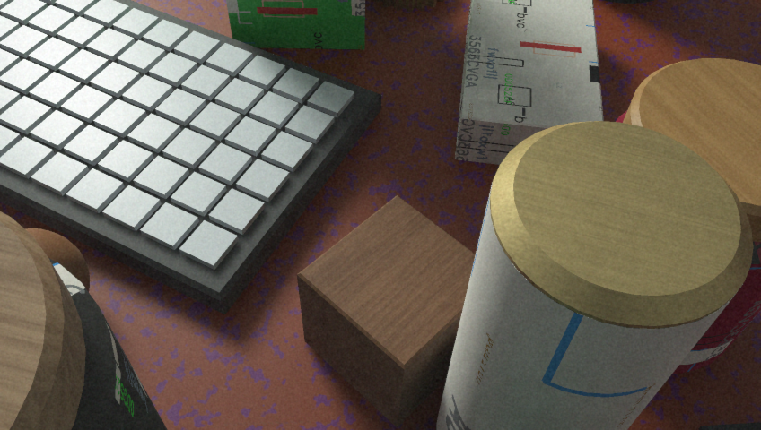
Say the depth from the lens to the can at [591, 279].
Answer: The scene depth at the can at [591, 279] is 13.1 centimetres.
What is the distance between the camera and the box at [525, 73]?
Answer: The box at [525, 73] appears at a camera distance of 32.6 centimetres.
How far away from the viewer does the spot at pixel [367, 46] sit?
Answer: In camera coordinates, the spot at pixel [367, 46] has a depth of 37.9 centimetres.
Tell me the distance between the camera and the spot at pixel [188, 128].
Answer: The spot at pixel [188, 128] lies at roughly 31.8 centimetres from the camera.
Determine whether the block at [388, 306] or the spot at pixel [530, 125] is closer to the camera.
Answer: Of the block at [388, 306] and the spot at pixel [530, 125], the one in front from the camera's view is the block at [388, 306].
